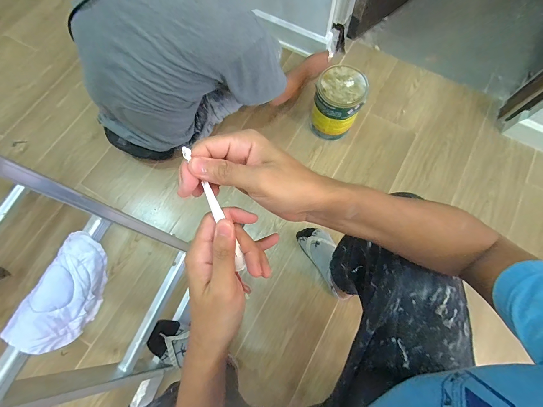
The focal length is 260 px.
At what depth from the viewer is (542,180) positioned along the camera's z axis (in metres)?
0.922

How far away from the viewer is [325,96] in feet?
2.731

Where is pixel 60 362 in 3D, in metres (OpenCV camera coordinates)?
(-0.638, 0.481, 0.800)

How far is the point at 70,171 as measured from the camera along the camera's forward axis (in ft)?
3.306

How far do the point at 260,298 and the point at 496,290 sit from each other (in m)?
0.640

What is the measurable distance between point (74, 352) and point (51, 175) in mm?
640

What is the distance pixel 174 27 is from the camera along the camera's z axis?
22.69 inches

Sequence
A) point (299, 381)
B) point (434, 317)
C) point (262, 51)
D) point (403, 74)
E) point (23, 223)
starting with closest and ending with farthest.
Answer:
point (434, 317) < point (262, 51) < point (299, 381) < point (23, 223) < point (403, 74)

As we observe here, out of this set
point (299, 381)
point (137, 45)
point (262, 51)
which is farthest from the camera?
point (299, 381)

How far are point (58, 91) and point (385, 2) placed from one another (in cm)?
144.7

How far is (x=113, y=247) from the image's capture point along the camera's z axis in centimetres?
87.1

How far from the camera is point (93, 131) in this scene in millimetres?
1062

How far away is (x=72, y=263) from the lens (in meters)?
0.435

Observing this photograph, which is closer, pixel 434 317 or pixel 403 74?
pixel 434 317

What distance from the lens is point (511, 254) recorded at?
29.0cm

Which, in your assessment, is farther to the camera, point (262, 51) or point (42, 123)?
point (42, 123)

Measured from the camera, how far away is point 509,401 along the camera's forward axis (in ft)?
0.738

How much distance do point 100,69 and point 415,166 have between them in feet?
3.337

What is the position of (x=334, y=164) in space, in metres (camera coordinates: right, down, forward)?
(0.230, -0.142, 0.972)

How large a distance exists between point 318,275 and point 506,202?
710 millimetres

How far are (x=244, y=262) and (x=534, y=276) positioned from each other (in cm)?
27.7

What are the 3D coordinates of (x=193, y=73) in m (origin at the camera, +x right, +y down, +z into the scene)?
(-0.192, -0.323, 0.656)

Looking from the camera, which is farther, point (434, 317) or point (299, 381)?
point (299, 381)
